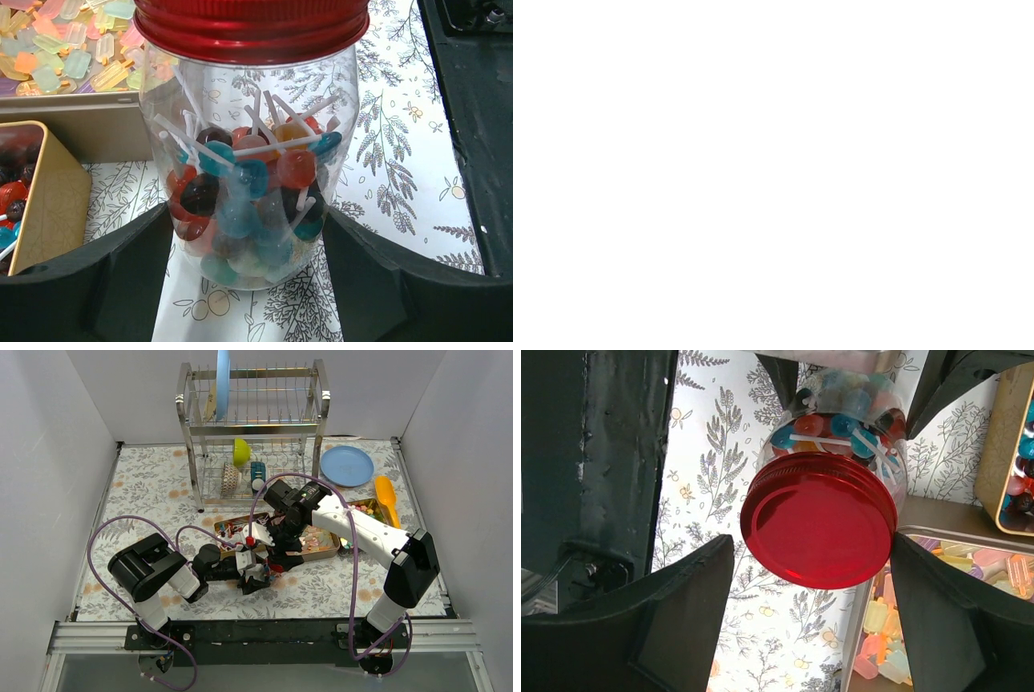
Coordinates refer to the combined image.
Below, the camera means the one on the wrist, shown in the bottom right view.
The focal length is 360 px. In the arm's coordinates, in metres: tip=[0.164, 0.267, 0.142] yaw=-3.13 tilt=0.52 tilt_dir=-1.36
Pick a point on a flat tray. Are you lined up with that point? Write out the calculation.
Flat tray: at (924, 524)
Spot straight below the gripper: (811, 542)
Error right in the image ≈ 0.062 m
Error up in the image ≈ -0.027 m (measured parallel to the ground, though from here the point appears above the landing spot)
Image right, in the arm's axes = (cos(yaw), sin(yaw)) = (cos(-3.13), sin(-3.13)) = (-1.000, -0.012)
Image up, in the arm's axes = (-sin(yaw), cos(yaw)) = (0.012, -1.000)
Move = error right × image right + error up × image up = 0.062 × (-1.000, -0.012) + (-0.027) × (0.012, -1.000) = (-0.062, 0.026) m
New position = tip + move = (0.164, 0.267) + (-0.062, 0.026) = (0.102, 0.293) m
Distance to move = √((-0.062)² + 0.026²) = 0.067 m
Lined up (within 0.02 m)? 0.067 ≥ 0.02, so no
